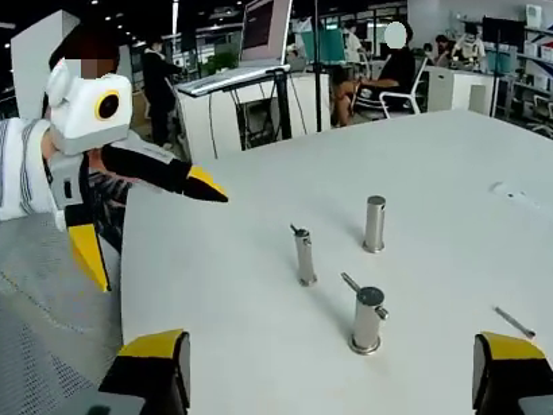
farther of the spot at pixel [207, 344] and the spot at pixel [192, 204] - The spot at pixel [192, 204]
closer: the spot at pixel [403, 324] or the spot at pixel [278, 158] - The spot at pixel [403, 324]
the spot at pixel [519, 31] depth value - 2.101 meters
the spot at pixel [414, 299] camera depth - 0.244 meters
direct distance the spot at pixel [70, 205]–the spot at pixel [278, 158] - 0.460 meters
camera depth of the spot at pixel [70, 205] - 0.179 meters
